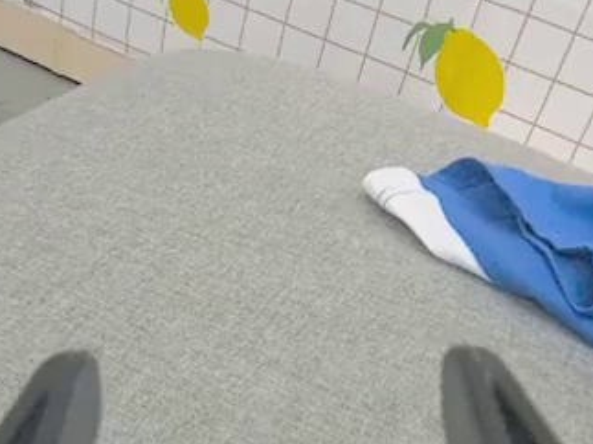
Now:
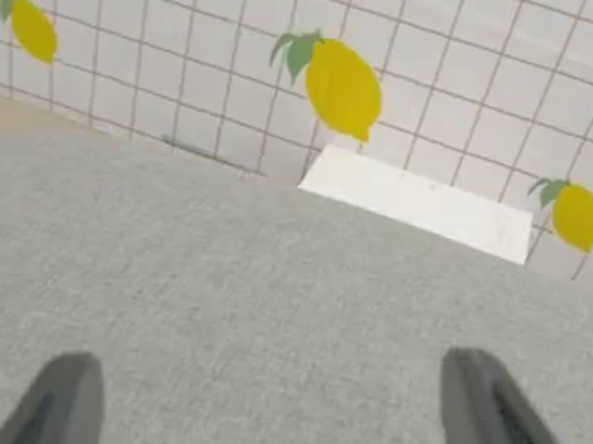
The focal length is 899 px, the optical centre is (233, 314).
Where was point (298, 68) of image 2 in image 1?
[428, 55]
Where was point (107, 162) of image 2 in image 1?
[284, 76]
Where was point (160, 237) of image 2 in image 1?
[331, 127]
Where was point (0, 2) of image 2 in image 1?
out of view
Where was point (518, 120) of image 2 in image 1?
out of view
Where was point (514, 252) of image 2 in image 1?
out of view
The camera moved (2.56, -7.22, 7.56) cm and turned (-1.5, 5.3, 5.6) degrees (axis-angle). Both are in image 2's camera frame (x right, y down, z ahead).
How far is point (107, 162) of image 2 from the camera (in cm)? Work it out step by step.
Match in image 1: (284, 76)
Lens distortion: small
With the camera's turn undone = (284, 76) rotated by (1.5, -5.3, -5.6) degrees = (176, 51)
Disparity in y = 51 - 162 = -111 px
Pixels from centre = 51 - 314 = -263 px
Depth = (focal length × move down - pixels from centre × move ahead) / disparity = (899 × (-7.22) - (-263) × 7.56) / (-111) = (-6490.78 - (-1988.28)) / (-111) = -4502.5 / (-111) = 40.6 cm
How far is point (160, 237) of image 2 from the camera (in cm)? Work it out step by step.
Match in image 1: (331, 127)
Lens distortion: small
With the camera's turn undone = (331, 127) rotated by (1.5, -5.3, -5.6) degrees = (228, 99)
Disparity in y = 99 - 237 = -138 px
Pixels from centre = 99 - 314 = -215 px
Depth = (focal length × move down - pixels from centre × move ahead) / disparity = (899 × (-7.22) - (-215) × 7.56) / (-138) = (-6490.78 - (-1625.4)) / (-138) = -4865.38 / (-138) = 35.3 cm
